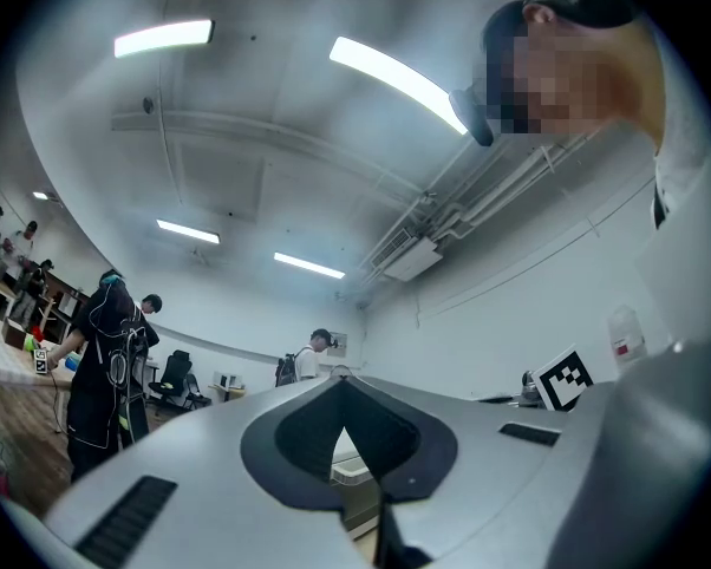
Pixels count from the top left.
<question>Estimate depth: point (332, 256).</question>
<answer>Around 356.7 centimetres.</answer>
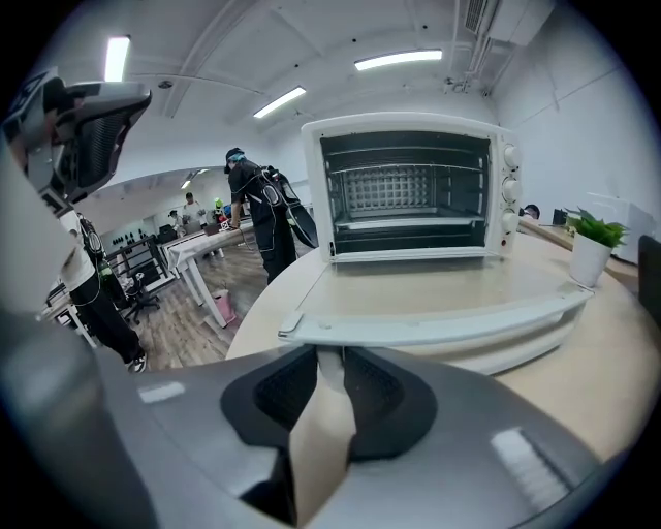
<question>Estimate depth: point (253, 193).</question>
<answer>Around 114.8 centimetres.</answer>
